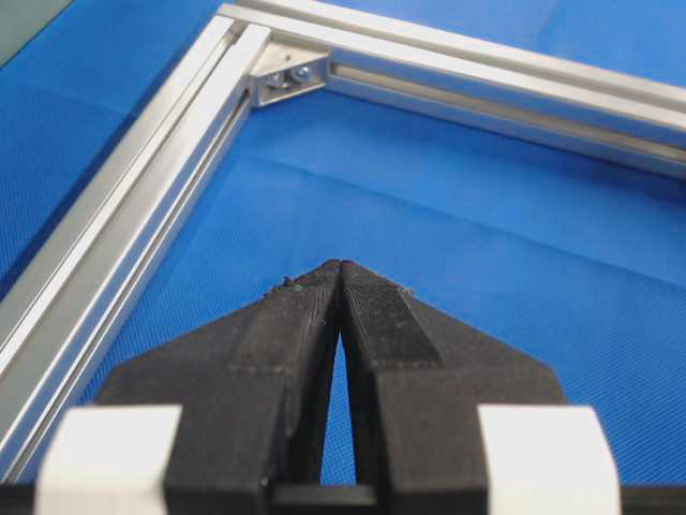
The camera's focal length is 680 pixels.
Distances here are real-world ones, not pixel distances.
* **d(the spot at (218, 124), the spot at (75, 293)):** 9.8 cm
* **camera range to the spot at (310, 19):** 33.1 cm
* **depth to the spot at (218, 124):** 28.9 cm
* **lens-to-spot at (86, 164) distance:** 29.5 cm
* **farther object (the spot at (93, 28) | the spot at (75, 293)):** the spot at (93, 28)
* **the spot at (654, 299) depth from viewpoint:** 27.0 cm
